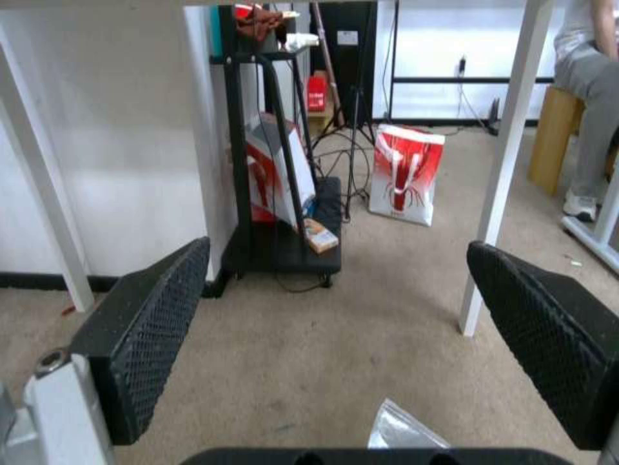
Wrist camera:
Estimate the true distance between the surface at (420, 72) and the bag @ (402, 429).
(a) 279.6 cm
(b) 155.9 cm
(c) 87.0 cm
(a) 279.6 cm

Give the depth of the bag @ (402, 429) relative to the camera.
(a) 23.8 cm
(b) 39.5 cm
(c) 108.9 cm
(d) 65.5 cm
(b) 39.5 cm

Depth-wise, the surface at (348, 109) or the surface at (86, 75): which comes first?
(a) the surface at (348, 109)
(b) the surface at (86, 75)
(b) the surface at (86, 75)

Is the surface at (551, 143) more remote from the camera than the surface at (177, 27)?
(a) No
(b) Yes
(b) Yes

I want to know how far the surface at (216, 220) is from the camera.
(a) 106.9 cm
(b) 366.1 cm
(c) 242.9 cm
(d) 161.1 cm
(a) 106.9 cm

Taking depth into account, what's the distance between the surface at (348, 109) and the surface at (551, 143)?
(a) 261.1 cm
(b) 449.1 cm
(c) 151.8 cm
(c) 151.8 cm

